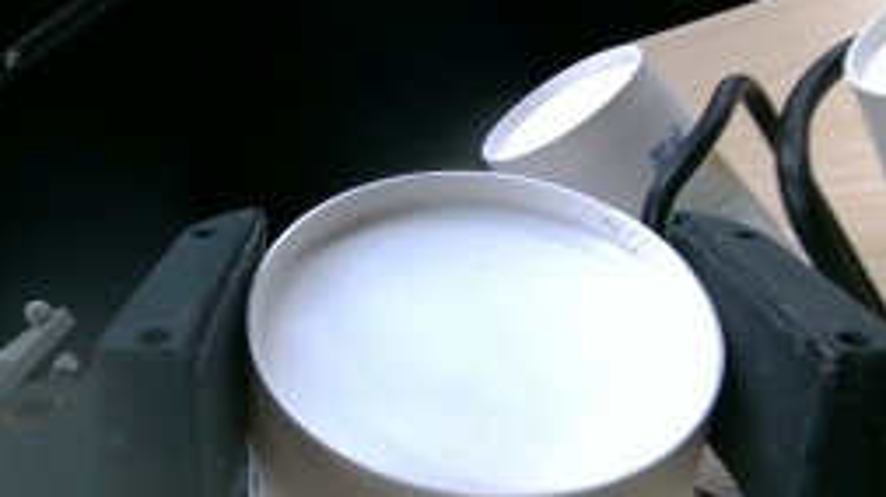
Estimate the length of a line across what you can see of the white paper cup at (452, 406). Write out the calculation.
Real size ≈ 4.5 cm
Edge pixels: (257, 406), (709, 406)
Apparent size = 709 - 257 = 452 px
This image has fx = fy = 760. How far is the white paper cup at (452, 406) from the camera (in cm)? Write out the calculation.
Depth = focal length * real size / apparent size = 760 * 4.5 / 452 = 7.6 cm
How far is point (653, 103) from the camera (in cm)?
19.9
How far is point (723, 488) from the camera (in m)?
0.240
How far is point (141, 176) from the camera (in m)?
1.188
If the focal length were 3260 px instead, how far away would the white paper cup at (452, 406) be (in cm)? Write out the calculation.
Depth = focal length * real size / apparent size = 3260 * 4.5 / 452 = 32.5 cm
